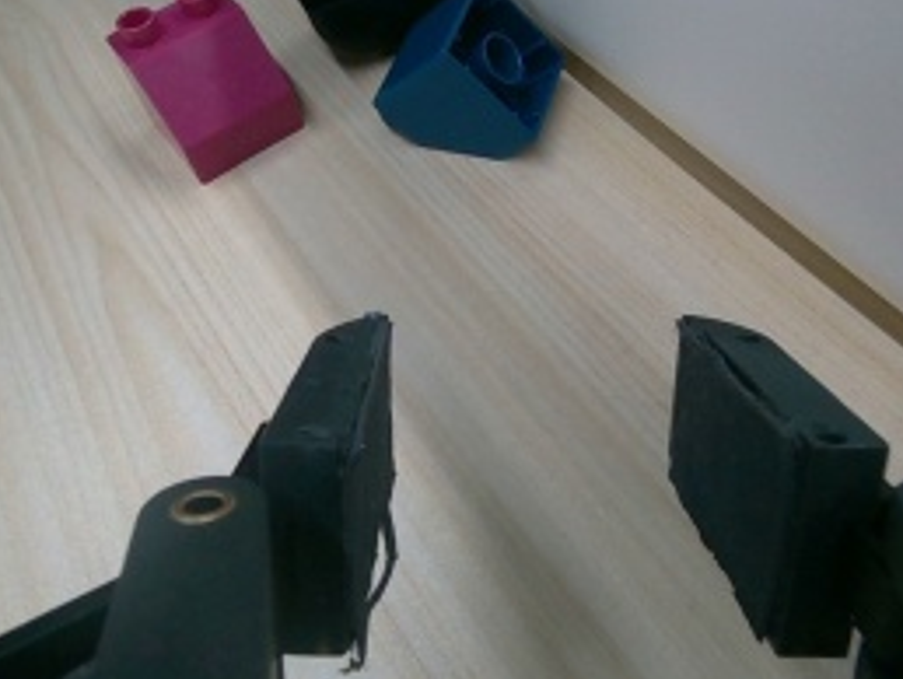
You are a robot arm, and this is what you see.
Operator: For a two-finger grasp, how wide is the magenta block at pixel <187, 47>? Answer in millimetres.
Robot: 30
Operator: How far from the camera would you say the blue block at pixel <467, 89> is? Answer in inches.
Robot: 6.9
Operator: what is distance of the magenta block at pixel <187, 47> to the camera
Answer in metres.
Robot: 0.184
